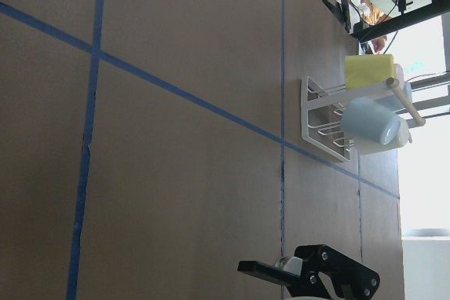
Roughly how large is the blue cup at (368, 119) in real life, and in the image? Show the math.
True size ≈ 10.5 cm
Endpoints: (345, 110), (397, 131)
Apparent size = √((397 - 345)² + (131 - 110)²) = 56 px
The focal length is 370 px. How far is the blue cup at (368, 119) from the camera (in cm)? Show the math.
Depth = focal length · true size / apparent size = 370 · 10.5 / 56 = 69.4 cm
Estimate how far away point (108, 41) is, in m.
0.397
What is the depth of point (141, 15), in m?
0.437
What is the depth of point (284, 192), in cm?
65.9
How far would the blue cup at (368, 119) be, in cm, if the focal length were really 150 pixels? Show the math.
Depth = focal length · true size / apparent size = 150 · 10.5 / 56 = 28.1 cm
